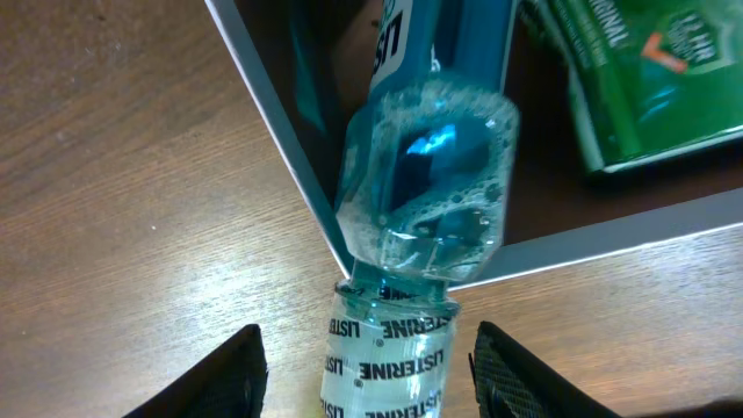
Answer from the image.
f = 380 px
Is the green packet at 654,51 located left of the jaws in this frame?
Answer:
Nope
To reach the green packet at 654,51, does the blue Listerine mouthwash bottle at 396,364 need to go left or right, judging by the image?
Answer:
Right
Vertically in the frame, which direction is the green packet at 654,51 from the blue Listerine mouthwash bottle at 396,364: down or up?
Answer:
Up
